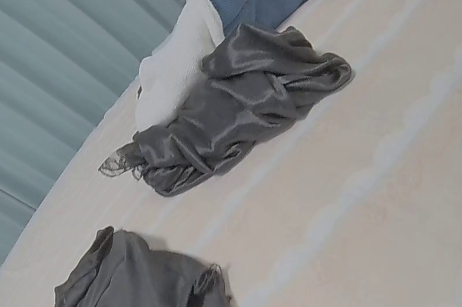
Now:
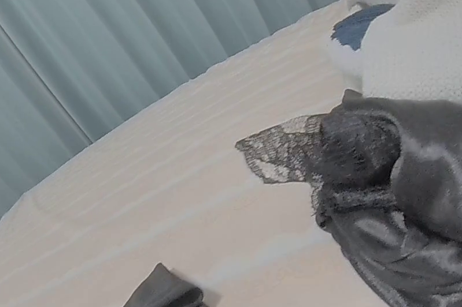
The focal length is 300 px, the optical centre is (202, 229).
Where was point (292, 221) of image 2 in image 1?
[143, 188]
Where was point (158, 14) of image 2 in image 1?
[48, 84]
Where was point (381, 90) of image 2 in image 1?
[142, 127]
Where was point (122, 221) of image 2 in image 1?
[80, 234]
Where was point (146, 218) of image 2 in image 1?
[91, 224]
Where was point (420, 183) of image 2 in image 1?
[149, 156]
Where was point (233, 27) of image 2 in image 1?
[111, 70]
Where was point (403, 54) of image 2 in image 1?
[145, 110]
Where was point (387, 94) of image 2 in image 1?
[143, 129]
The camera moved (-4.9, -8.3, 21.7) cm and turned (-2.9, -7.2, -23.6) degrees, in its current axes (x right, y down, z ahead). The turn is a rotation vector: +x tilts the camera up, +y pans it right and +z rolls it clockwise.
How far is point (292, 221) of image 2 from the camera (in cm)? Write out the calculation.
Match in image 1: (143, 188)
Lens distortion: small
Without the rotation = (143, 188) rotated by (2.9, 7.2, 23.6) degrees = (204, 161)
Parallax in x = 204 - 292 = -88 px
Pixels from centre = 204 - 202 = 2 px
Depth = (focal length * move right - pixels from centre * move ahead) / parallax = (300 * (-4.9) - 2 * 21.7) / (-88) = (-1470 - 43.4) / (-88) = -1513.4 / (-88) = 17.2 cm
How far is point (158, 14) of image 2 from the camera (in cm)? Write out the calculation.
Match in image 1: (48, 84)
Lens distortion: too large to triangulate
Depth ≈ 111.0 cm
